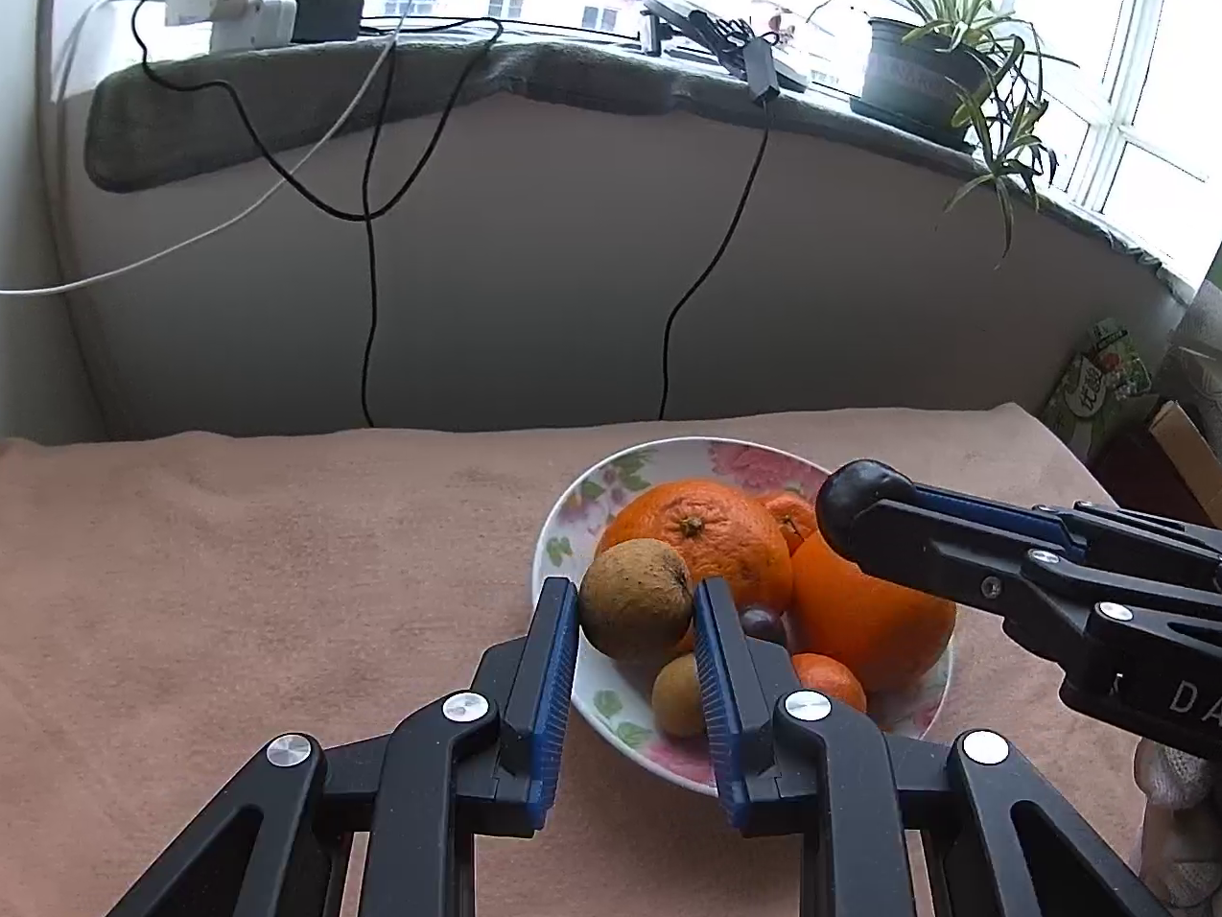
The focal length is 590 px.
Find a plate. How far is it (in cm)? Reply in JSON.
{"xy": [612, 694], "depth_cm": 18.6}
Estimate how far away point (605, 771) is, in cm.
18.4
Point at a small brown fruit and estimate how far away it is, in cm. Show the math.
Pixel: (634, 595)
Edges: (635, 539), (635, 661)
Apparent span = 661 − 539 = 122 px
True span ≈ 2.5 cm
Distance = focal length × true span / apparent span = 590 × 2.5 / 122 = 12.1 cm
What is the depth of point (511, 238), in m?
0.38
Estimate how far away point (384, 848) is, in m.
0.05
